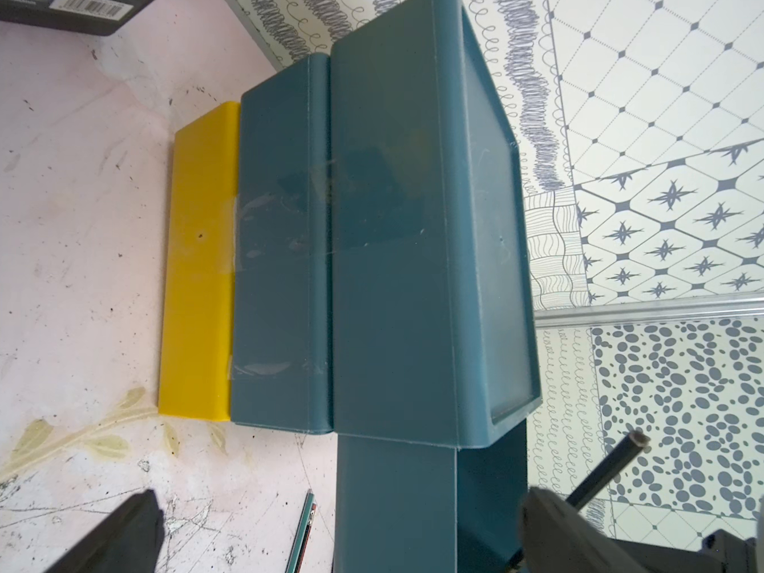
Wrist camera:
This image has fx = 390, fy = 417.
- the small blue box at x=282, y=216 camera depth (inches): 9
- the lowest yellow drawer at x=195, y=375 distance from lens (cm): 25
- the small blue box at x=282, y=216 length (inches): 8
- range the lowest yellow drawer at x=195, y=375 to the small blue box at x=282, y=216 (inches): 4
